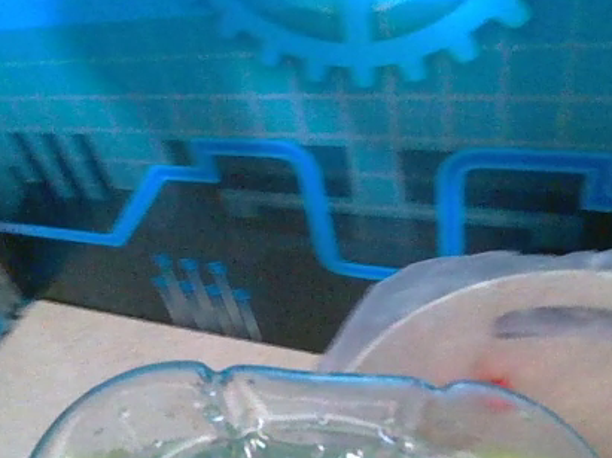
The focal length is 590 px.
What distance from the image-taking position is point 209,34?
1.442 ft

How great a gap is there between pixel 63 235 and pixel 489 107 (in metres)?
0.52

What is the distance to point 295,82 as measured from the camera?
442 mm

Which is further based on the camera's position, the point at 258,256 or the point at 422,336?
the point at 258,256

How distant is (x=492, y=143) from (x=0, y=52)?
434 mm

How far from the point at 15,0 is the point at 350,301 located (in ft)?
1.32

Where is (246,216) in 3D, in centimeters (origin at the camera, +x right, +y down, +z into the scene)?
(-5.7, -1.2, 56.0)

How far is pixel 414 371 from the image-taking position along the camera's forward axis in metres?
0.33

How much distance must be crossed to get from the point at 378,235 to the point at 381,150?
0.299 ft

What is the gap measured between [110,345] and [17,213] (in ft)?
0.67

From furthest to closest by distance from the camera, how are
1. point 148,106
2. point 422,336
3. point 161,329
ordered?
point 161,329
point 148,106
point 422,336

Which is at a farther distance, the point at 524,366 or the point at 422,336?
the point at 524,366

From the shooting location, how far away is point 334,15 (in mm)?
396

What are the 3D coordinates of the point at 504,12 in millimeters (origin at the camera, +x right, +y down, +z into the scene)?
(118, -129, 358)

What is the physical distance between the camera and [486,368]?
14.41 inches

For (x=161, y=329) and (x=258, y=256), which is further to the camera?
(x=161, y=329)

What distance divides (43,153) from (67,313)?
0.954ft

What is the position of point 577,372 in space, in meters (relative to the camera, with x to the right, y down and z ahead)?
(0.166, 0.088, 0.358)

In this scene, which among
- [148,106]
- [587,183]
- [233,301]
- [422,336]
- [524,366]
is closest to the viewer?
[422,336]

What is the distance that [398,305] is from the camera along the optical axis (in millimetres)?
315

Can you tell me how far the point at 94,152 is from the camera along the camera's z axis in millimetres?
575

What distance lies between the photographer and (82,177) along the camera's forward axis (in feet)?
2.00

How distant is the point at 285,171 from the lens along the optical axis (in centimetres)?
50.6
